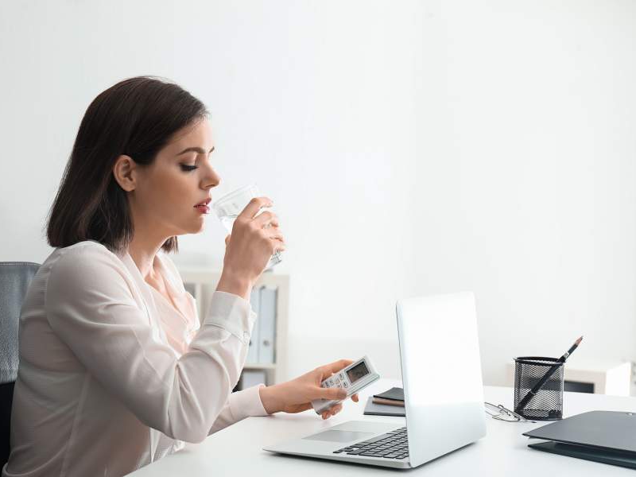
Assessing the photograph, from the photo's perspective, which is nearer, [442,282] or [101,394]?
[101,394]

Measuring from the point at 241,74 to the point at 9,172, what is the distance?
1154 millimetres

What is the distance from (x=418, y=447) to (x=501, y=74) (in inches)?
121

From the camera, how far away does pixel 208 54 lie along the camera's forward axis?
3.40 m

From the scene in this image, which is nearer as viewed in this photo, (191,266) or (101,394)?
(101,394)

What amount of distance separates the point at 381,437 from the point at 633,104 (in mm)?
2930

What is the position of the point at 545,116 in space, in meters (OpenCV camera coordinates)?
(1.10, -0.59, 3.78)

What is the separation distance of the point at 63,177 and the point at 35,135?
157 cm

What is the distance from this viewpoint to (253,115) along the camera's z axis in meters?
3.57

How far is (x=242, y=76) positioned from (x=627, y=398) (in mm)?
2365

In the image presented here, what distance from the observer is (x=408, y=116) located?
3.90m

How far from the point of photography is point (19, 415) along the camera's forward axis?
1.29 m

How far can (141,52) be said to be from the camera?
3160mm

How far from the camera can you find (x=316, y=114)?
3715mm

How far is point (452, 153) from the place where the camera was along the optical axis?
388 centimetres

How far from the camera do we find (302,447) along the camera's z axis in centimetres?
116

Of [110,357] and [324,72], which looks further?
[324,72]

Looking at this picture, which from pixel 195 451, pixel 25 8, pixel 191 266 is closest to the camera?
pixel 195 451

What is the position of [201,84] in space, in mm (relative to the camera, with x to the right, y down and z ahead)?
(-502, -662, 3381)

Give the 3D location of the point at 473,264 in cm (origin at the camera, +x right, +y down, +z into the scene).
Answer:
(76, 13, 385)

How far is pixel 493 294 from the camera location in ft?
12.6

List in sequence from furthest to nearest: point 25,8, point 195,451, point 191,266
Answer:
point 191,266 > point 25,8 > point 195,451

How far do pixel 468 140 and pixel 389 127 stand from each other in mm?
397
